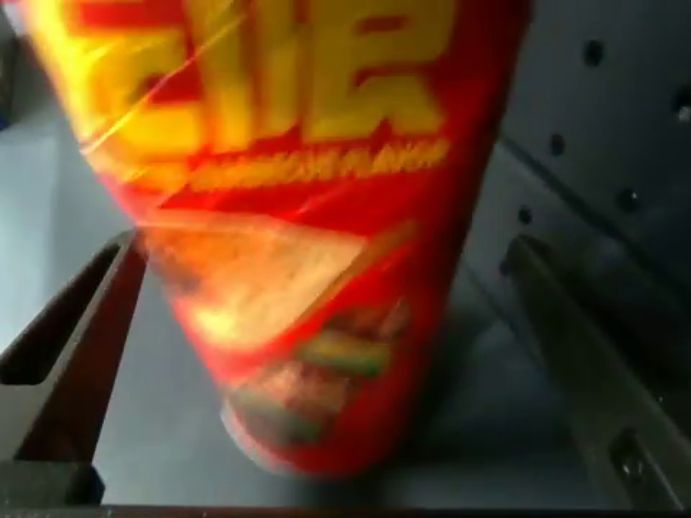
Find the distance between the point at 609,363 and the camera. Use millimeters.
=> Around 86 millimeters
Does the point at 291,471 appear deeper in the image than the point at 484,238? True or false?
=> False
How far apart are the point at 94,337 and the point at 678,264 in real space, point to point? Use millimeters.
=> Around 128 millimeters
